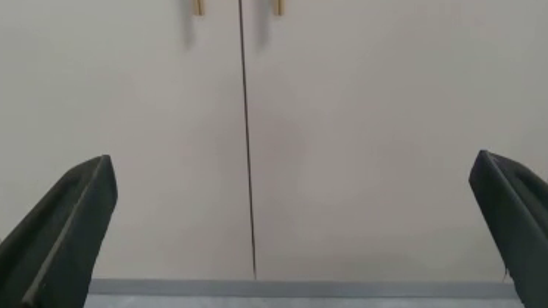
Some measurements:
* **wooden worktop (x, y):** Not in this picture
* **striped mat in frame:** False
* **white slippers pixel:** Not visible
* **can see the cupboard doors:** True
